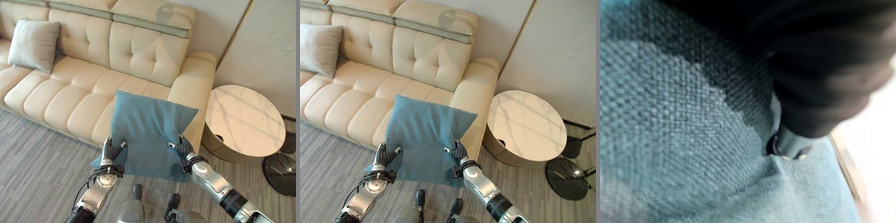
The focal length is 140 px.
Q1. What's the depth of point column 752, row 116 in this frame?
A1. 8.5 cm.

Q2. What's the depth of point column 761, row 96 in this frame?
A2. 8.6 cm.

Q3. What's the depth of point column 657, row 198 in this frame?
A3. 6.5 cm.

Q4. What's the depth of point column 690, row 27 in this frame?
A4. 6.2 cm.

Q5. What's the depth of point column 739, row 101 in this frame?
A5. 8.0 cm.

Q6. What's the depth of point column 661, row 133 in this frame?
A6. 6.3 cm.

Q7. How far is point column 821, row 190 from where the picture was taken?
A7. 13.4 cm.

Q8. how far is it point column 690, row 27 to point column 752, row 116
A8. 5.1 cm.

